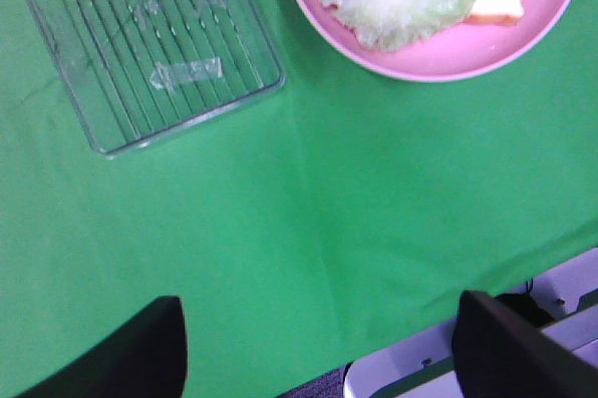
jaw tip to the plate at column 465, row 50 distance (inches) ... 12
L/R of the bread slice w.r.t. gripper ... right
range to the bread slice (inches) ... 14
